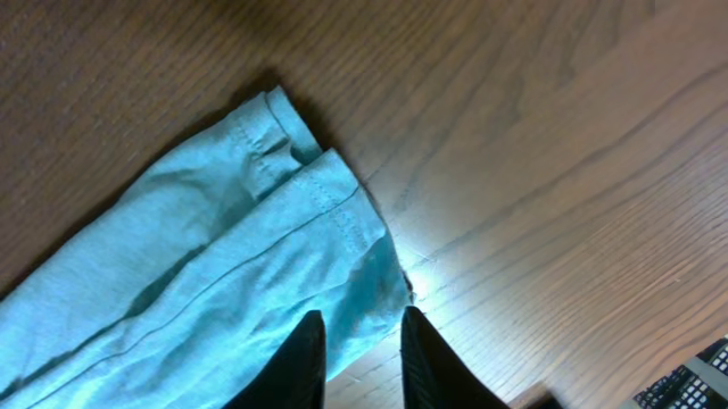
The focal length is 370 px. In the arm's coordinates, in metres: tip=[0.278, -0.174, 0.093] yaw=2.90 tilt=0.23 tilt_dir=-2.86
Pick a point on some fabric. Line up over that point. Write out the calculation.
Fabric: pixel (241, 240)
Going straight down, the gripper lands at: (323, 214)
Gap right in the image: about -0.041 m
Gap up in the image: about -0.012 m
Image right, in the arm's axes = (cos(yaw), sin(yaw)) = (cos(2.90), sin(2.90)) = (-0.971, 0.239)
Image up, in the arm's axes = (-sin(yaw), cos(yaw)) = (-0.239, -0.971)
Move = gap right * image right + gap up * image up = -0.041 * (-0.971, 0.239) + (-0.012) * (-0.239, -0.971) = (0.043, 0.002) m
Goal = tip + move = (0.278, -0.174) + (0.043, 0.002) = (0.321, -0.172) m
Length of the move = sqrt(0.043^2 + 0.002^2) = 0.043 m
Lined up before moving (within 0.02 m)? 0.043 >= 0.02, so no
